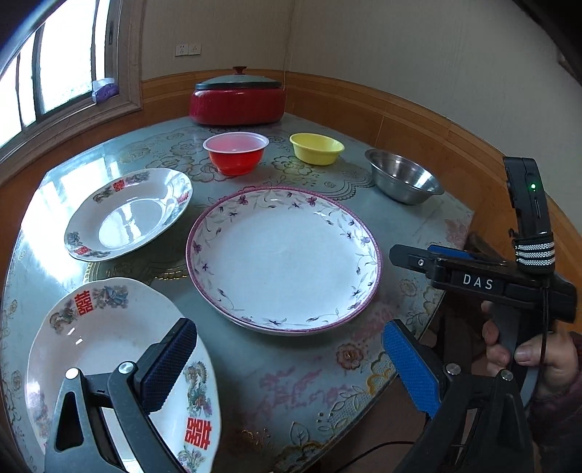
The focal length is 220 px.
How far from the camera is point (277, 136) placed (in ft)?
1.81

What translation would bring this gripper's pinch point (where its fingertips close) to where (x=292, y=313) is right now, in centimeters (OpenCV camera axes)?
(0.2, 2.0, 6.7)

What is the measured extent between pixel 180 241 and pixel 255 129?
0.49m

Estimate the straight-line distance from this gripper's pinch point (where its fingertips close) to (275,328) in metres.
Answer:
0.04

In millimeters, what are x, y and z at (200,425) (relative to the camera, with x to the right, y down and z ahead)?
(-56, 108, 102)

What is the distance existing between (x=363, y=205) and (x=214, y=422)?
0.35 m

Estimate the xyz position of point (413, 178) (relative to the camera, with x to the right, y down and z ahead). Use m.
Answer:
(0.264, -0.160, 0.406)

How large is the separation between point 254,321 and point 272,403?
0.07 m

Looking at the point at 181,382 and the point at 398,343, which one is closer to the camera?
the point at 398,343

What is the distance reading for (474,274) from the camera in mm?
104

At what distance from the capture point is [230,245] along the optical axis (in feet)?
0.81

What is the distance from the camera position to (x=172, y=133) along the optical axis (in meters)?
0.54

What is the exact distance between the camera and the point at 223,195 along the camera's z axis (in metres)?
0.33

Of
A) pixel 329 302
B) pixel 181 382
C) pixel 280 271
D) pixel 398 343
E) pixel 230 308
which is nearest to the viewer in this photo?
pixel 398 343

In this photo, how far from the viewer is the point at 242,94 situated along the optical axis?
0.52m

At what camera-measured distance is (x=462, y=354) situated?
1.637 feet

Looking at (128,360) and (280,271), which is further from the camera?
(280,271)

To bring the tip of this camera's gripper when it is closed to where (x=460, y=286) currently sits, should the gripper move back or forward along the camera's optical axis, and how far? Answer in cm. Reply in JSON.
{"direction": "back", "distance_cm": 2.0}

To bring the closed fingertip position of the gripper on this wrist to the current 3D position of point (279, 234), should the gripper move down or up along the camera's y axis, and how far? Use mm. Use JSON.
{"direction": "up", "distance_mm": 57}

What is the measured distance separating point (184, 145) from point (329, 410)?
58.6 centimetres

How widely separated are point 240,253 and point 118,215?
0.21 metres

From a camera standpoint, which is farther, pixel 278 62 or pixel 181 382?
pixel 278 62

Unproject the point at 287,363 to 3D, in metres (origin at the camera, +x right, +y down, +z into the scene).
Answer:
(-0.002, 0.093, 0.174)

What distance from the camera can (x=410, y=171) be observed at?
1.357 feet

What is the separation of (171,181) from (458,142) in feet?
4.08

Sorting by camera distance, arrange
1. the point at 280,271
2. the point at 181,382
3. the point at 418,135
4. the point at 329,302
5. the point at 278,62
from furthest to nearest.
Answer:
the point at 278,62 → the point at 418,135 → the point at 280,271 → the point at 329,302 → the point at 181,382

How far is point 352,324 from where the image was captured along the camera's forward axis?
0.20 meters
